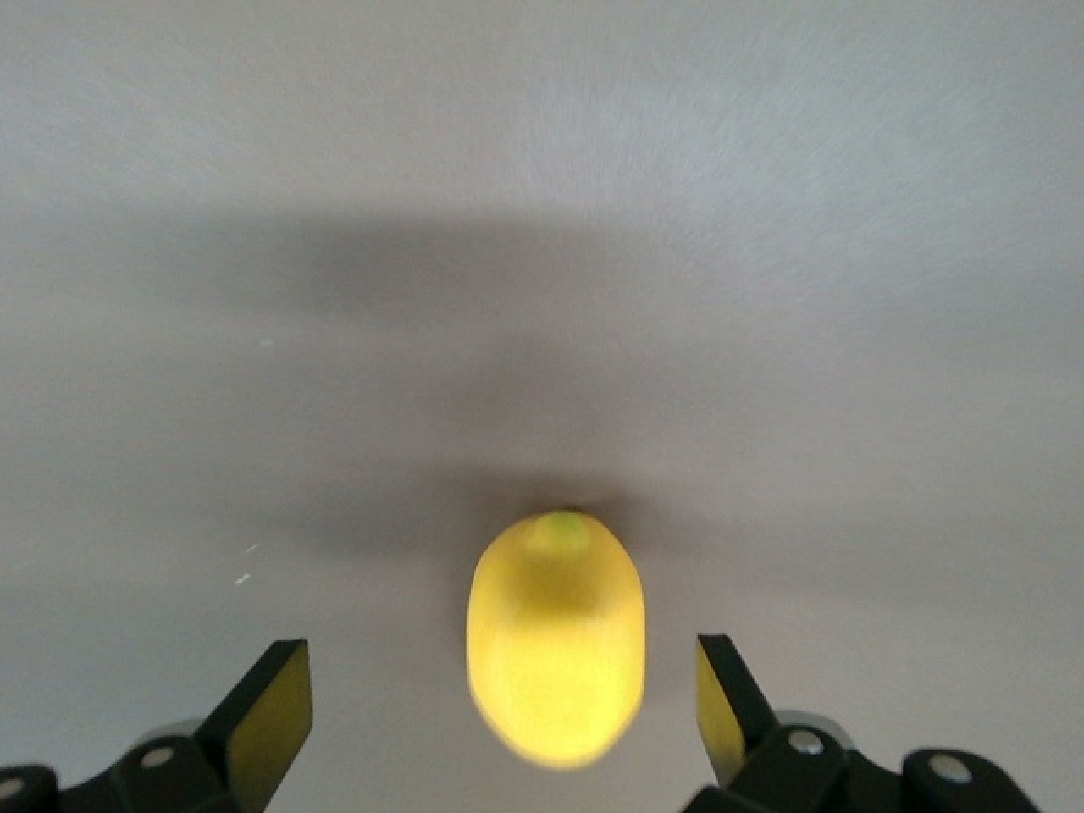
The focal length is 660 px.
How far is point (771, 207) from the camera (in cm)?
20.2
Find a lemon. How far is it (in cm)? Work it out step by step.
Pixel: (558, 636)
Edge pixels: (556, 512), (556, 768)
Span in pixels = 768 - 512 = 256 px
Physical span ≈ 8.0 cm
Depth = focal length * physical span / span in pixels = 660 * 8.0 / 256 = 20.6 cm
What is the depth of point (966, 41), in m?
0.18
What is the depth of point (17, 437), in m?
0.24
